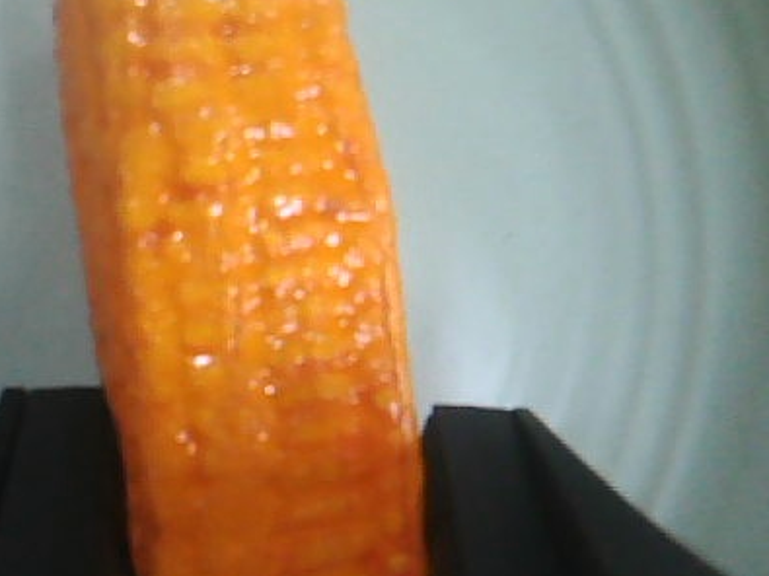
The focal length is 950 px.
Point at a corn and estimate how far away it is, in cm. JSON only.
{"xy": [234, 216], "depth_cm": 9.5}
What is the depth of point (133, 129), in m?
0.096
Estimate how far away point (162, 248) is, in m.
0.095
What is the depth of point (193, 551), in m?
0.094
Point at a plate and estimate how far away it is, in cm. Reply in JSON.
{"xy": [622, 216], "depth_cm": 15.3}
